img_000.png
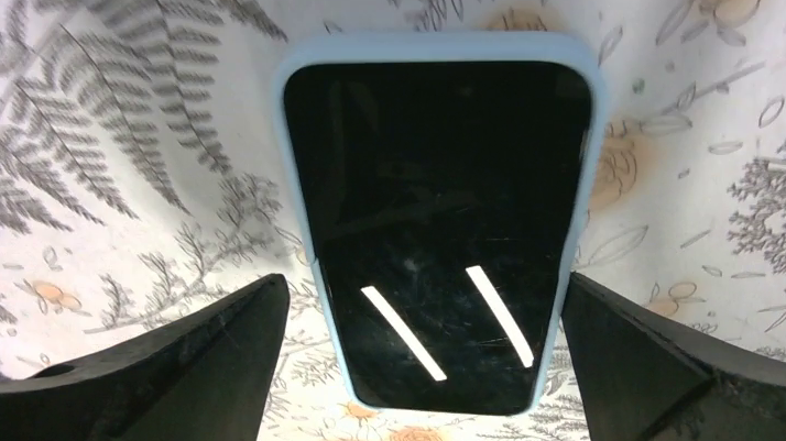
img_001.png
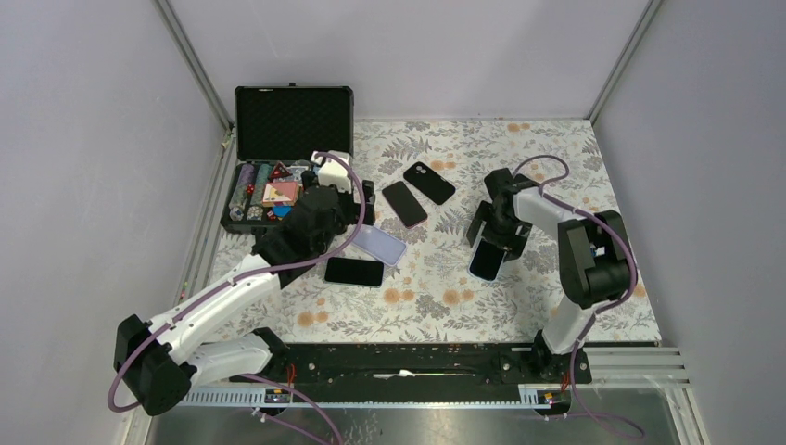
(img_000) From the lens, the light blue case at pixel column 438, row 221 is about 0.128 m away.
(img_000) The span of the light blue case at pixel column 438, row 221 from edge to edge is 0.078 m.
